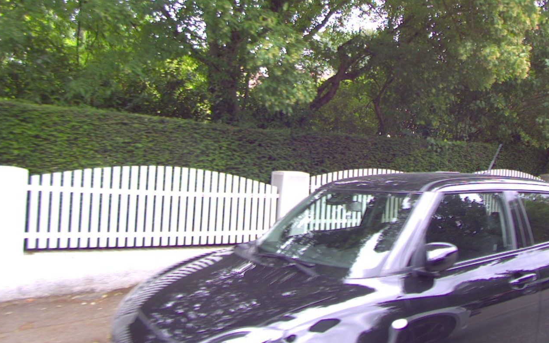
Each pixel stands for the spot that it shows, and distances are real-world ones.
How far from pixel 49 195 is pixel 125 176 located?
0.94m

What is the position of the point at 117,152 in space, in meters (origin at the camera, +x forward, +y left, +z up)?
(5.40, 1.98, 0.23)

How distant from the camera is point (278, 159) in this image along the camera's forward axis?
6.62 m

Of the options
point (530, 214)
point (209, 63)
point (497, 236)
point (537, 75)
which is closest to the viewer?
point (497, 236)

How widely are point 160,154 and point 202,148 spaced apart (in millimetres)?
588

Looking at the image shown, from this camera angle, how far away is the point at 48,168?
16.5 ft

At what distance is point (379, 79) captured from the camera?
9.91m

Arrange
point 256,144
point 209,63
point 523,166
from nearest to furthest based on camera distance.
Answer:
point 256,144
point 209,63
point 523,166

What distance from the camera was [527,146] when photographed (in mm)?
9774

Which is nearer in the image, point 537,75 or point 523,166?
point 537,75

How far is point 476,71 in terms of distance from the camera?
610 cm

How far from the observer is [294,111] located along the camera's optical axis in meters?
7.63

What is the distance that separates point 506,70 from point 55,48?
7.02 meters

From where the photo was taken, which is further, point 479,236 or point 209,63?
point 209,63

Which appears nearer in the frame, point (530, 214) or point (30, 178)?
point (530, 214)

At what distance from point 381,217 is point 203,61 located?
178 inches

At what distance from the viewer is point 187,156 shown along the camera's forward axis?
586 cm

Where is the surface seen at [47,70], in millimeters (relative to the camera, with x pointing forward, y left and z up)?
(6787, 3599, 1541)

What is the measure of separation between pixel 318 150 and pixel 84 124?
3.50 meters

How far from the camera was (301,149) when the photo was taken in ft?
22.2

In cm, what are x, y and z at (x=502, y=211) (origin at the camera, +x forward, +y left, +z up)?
(272, -145, -24)

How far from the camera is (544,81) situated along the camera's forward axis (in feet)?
28.0

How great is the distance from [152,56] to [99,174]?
1.75 meters
